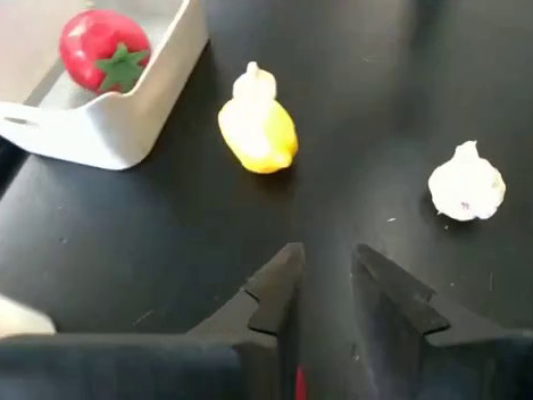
**Slicing the image top to bottom at a point between the garlic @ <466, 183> and the tomato @ <105, 48>, would the tomato @ <105, 48> be in the left or right half?**
left

**Seen by the camera, which item is not farther left, the tomato @ <105, 48> or the garlic?**
the garlic

**Picture a shutter sliding up over the image from the bottom. Which gets covered first: the garlic or the tomato @ <105, 48>?**
the garlic

**Would the tomato @ <105, 48> have a bigger row number than the garlic in an image array where row 0 is the top?**
no

